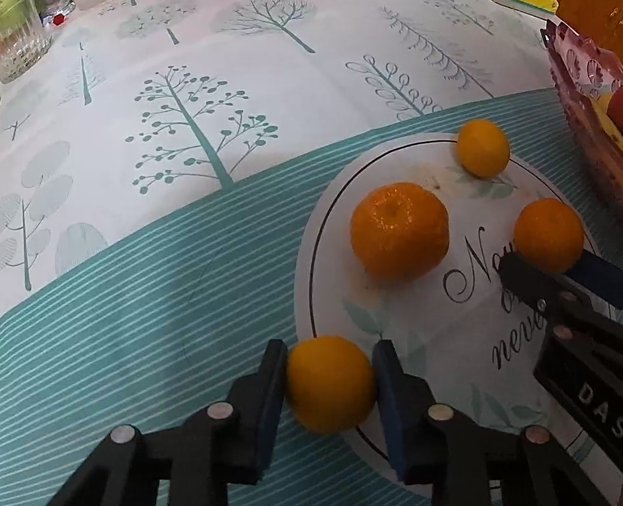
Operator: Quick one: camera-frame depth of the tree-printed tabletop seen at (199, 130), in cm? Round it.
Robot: about 17 cm
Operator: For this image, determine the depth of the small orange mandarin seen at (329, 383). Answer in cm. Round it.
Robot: about 10 cm
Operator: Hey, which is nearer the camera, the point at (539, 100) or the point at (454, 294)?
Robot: the point at (454, 294)
